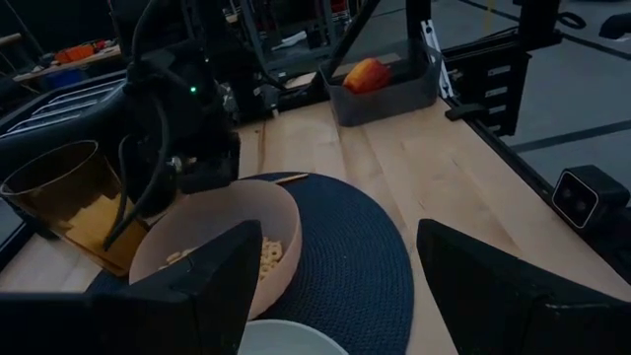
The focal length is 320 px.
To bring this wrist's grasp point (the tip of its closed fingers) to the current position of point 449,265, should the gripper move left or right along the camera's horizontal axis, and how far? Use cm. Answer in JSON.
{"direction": "right", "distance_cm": 2.6}

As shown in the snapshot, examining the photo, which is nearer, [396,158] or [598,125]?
[396,158]

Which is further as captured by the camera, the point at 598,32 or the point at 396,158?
the point at 598,32

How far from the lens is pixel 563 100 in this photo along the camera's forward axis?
6.244 ft

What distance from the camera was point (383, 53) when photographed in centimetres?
63.2

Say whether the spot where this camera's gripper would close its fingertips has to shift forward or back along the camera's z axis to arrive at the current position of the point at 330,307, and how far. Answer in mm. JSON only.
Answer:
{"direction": "forward", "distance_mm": 193}

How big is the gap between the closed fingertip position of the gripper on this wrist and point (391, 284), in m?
0.22

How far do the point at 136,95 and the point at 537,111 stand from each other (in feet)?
7.16

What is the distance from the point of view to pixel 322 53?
2816 millimetres

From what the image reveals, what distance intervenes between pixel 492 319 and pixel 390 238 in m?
0.28

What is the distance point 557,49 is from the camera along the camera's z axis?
2.45 meters

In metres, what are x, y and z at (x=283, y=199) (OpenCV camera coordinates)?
(-0.038, 0.021, 0.351)

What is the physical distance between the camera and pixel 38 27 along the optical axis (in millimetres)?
3438

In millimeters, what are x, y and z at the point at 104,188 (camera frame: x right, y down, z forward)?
(-223, 9, 330)

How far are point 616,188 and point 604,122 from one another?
190.0cm

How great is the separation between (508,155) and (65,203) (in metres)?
0.51

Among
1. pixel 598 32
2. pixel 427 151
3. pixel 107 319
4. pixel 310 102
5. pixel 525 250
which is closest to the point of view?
pixel 107 319

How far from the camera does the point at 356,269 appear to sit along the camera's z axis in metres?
0.33

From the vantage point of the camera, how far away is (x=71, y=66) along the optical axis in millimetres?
2434

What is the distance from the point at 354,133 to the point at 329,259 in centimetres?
26.3

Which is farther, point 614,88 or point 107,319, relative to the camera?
point 614,88

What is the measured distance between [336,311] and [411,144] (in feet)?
0.94

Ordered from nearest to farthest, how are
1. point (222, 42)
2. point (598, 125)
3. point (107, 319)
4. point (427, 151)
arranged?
point (107, 319) < point (427, 151) < point (222, 42) < point (598, 125)

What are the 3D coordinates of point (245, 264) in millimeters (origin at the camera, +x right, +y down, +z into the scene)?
(-19, 23, 86)

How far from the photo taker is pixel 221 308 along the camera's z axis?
70 millimetres

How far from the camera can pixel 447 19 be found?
336.6cm

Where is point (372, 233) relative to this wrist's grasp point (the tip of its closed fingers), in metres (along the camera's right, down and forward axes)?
(0.051, 0.041, 0.251)
